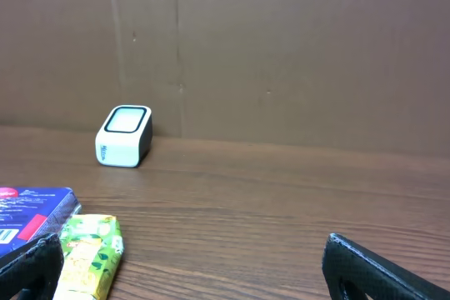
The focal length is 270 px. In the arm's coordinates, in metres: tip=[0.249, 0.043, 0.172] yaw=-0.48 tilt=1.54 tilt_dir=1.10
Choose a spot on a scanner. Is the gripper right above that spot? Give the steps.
Scanner: pixel (125, 136)
Where the gripper would land: below the image
Error right in the image ≈ -0.130 m
Error up in the image ≈ 0.400 m
Image right, in the arm's axes = (cos(yaw), sin(yaw)) = (cos(-0.48), sin(-0.48)) = (0.887, -0.462)
Image up, in the arm's axes = (-sin(yaw), cos(yaw)) = (0.462, 0.887)
Move = error right × image right + error up × image up = -0.130 × (0.887, -0.462) + 0.400 × (0.462, 0.887) = (0.069, 0.415) m
New position = tip + move = (0.249, 0.043) + (0.069, 0.415) = (0.318, 0.458) m
Distance to move = √(0.069² + 0.415²) = 0.421 m
Lined up (within 0.02 m)? 0.421 ≥ 0.02, so no
